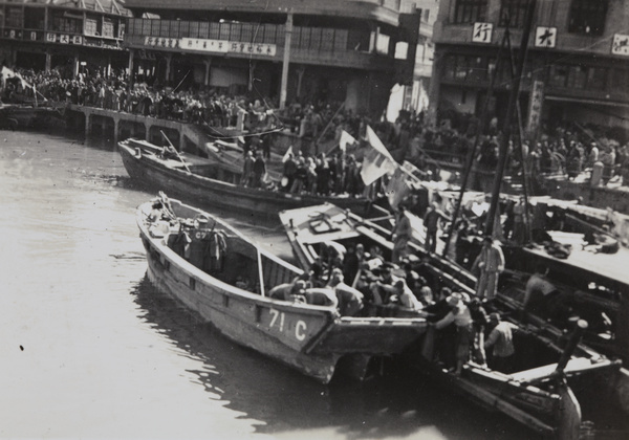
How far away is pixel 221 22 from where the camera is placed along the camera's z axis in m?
39.4

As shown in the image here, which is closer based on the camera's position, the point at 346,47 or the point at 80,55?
the point at 346,47

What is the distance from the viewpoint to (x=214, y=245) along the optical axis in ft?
53.3

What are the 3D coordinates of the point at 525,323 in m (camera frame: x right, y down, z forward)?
(3.94, 1.92, 12.70)

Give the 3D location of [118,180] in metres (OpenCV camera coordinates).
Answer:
(-8.47, -1.70, 29.53)

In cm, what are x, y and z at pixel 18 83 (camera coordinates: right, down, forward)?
(-1882, -870, 4331)

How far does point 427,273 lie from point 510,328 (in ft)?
10.3

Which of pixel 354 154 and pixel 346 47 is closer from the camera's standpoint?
pixel 354 154

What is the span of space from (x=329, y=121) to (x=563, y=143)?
10.3 metres

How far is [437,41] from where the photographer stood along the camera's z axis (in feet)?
112

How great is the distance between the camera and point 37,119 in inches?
1624

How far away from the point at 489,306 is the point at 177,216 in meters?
9.84

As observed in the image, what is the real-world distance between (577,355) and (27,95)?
1578 inches

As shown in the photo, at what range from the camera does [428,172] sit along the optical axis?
24359 mm

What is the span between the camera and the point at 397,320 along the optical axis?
11352 millimetres

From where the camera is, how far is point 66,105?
41.9m

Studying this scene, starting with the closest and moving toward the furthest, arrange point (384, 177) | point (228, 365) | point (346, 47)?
1. point (228, 365)
2. point (384, 177)
3. point (346, 47)

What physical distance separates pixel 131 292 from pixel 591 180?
1657cm

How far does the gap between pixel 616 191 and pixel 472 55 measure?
1258cm

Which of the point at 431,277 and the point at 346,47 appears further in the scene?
the point at 346,47

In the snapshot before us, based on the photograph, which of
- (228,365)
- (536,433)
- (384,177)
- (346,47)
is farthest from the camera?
(346,47)

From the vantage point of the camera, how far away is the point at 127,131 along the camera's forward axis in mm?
41844

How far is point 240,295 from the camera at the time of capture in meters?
12.5
